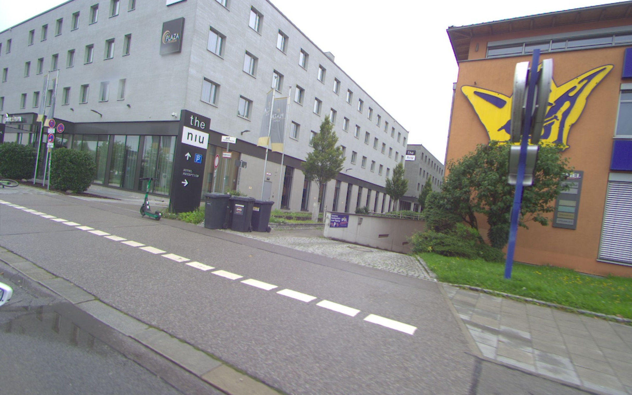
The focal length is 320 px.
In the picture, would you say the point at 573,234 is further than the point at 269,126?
No

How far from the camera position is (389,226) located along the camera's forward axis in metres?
18.5

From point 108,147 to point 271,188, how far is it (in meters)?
12.3

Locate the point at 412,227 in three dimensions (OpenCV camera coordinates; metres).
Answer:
(6.71, 1.43, 22.80)

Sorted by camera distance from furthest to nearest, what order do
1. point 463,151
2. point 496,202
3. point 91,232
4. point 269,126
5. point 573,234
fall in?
point 269,126 > point 463,151 > point 573,234 > point 496,202 > point 91,232

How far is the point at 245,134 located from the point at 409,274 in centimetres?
1971

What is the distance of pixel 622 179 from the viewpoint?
37.2ft

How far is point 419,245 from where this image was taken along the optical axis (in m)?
10.7

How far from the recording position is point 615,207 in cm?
1145

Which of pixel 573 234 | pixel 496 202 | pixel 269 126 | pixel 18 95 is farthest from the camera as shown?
pixel 18 95

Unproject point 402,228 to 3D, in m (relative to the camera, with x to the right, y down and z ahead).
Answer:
(5.36, 1.37, 20.60)

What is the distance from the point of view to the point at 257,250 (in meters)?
7.34

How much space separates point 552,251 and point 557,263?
45cm

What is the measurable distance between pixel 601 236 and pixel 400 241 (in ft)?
34.0

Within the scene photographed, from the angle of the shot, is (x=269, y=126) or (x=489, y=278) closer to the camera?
(x=489, y=278)

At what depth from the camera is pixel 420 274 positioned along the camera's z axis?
6835mm

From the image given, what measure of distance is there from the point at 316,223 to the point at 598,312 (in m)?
12.0

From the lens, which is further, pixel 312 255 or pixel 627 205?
pixel 627 205

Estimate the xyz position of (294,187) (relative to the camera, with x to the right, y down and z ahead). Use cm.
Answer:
(-215, -169, 3010)

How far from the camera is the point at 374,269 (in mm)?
6816

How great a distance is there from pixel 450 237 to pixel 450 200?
1.62 meters

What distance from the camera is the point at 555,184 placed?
10.1 metres

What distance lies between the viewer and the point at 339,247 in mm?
9370
